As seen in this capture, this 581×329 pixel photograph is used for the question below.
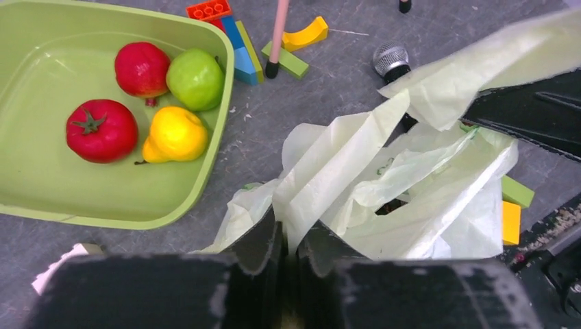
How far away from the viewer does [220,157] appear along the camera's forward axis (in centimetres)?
41.6

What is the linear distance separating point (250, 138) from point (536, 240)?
1.381 feet

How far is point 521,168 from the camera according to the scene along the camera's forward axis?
419 millimetres

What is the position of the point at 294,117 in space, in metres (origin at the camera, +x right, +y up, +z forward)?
(-0.002, 0.071, 0.436)

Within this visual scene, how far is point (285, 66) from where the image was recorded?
44.8 centimetres

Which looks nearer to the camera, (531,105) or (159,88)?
(531,105)

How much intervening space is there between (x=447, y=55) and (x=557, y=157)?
22.0 cm

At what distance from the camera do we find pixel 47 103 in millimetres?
431

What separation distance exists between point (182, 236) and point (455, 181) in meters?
0.330

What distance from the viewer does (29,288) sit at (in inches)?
14.14

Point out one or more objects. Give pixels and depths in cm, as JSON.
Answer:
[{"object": "red tomato", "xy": [102, 131], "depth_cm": 35.4}, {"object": "red apple", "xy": [142, 67], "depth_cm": 37.9}, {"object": "glossy round green fruit", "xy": [196, 78], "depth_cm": 37.1}, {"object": "yellow pear", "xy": [175, 134], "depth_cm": 35.3}]

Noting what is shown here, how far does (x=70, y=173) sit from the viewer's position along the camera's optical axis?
39.9 centimetres

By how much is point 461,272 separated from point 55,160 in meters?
0.511

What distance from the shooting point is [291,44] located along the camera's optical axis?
1.494ft

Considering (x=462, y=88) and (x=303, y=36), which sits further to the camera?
(x=303, y=36)

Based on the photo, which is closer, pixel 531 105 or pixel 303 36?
pixel 531 105

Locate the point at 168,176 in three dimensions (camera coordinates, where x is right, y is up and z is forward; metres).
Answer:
(-0.172, -0.014, 0.400)

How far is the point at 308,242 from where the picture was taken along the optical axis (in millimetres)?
88
